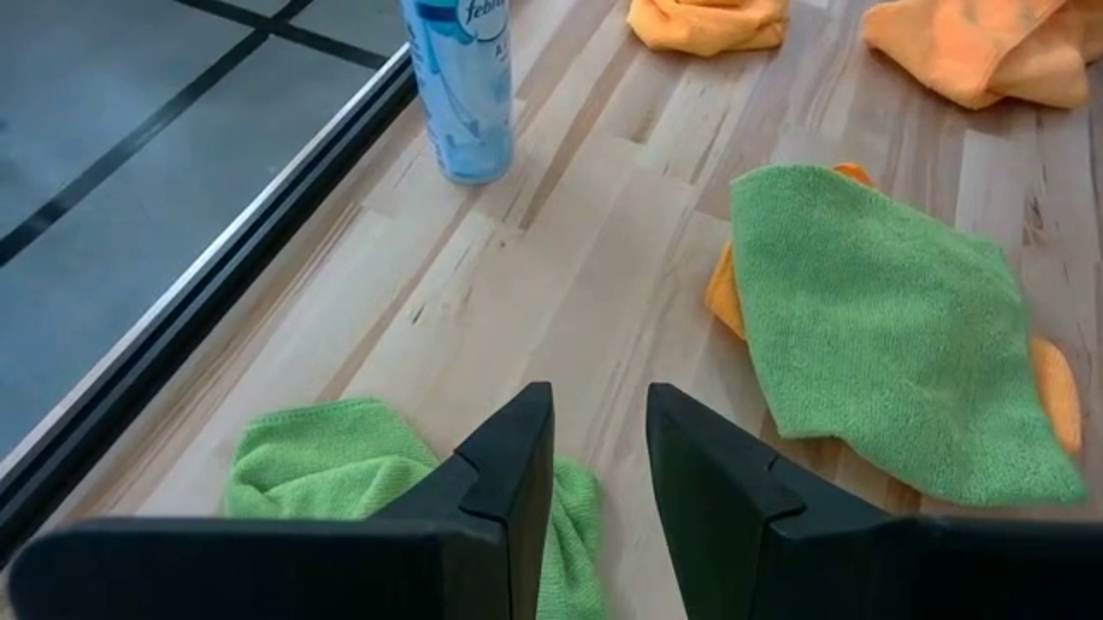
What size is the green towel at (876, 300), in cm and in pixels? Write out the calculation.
Physical span ≈ 17.5 cm
Edges: (835, 172), (941, 496)
Span in pixels = sqrt((941 - 835)^2 + (496 - 172)^2) = 341 px
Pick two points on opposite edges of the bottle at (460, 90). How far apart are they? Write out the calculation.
Physical span ≈ 5.6 cm
Edges: (420, 93), (511, 88)
Span in pixels = sqrt((511 - 420)^2 + (93 - 88)^2) = 91 px
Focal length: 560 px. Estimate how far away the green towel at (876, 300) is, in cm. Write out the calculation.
Depth = focal length * physical span / span in pixels = 560 * 17.5 / 341 = 28.7 cm
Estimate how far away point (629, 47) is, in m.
0.481
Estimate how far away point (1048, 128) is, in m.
0.437
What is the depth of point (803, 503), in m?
0.062
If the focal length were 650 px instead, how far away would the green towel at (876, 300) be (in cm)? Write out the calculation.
Depth = focal length * physical span / span in pixels = 650 * 17.5 / 341 = 33.4 cm
